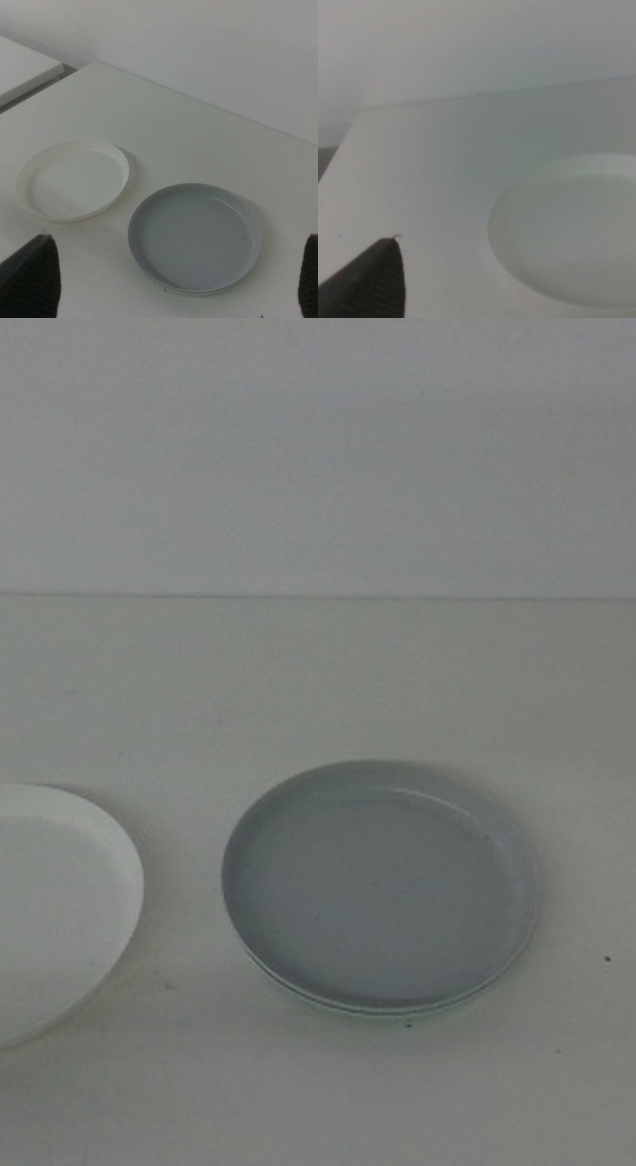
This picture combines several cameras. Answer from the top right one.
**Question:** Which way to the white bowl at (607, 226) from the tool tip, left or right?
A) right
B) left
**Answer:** A

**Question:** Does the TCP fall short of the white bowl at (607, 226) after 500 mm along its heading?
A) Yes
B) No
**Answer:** B

